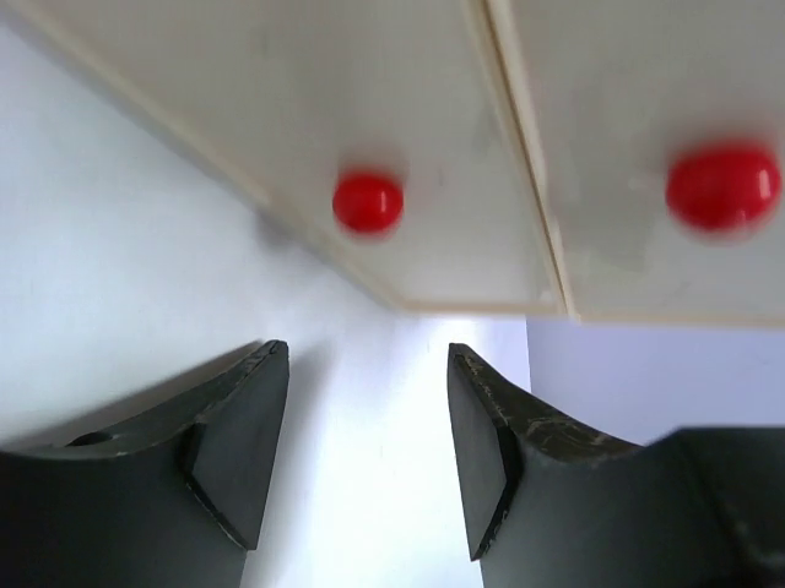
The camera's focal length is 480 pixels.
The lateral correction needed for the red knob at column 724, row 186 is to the right.
